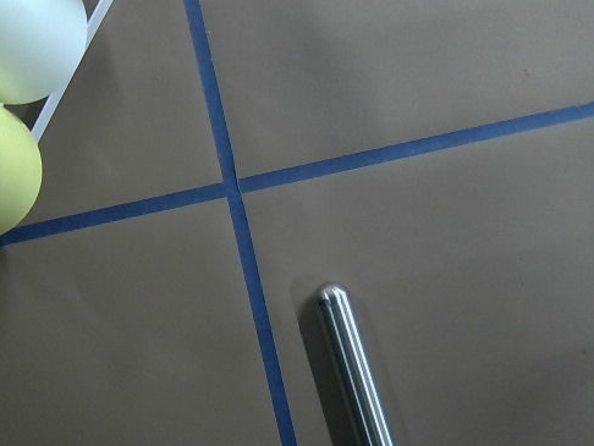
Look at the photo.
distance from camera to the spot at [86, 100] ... 0.365m
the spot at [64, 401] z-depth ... 0.363m
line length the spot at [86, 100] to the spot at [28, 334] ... 0.157m
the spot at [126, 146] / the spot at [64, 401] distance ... 0.172m
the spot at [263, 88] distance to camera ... 0.373m
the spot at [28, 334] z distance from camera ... 0.362m
